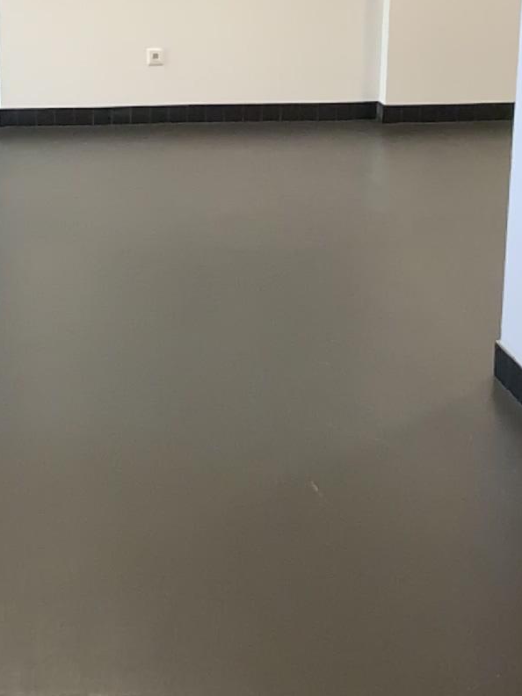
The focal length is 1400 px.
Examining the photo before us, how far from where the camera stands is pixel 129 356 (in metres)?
3.99

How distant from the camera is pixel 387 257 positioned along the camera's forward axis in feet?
16.1

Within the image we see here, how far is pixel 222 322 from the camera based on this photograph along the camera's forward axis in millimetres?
4256

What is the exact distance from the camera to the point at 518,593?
288 centimetres

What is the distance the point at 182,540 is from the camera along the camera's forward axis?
3.02 m

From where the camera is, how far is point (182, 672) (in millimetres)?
2572

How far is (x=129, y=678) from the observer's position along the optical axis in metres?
2.54

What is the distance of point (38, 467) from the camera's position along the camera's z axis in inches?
130

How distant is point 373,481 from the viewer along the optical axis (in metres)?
3.32
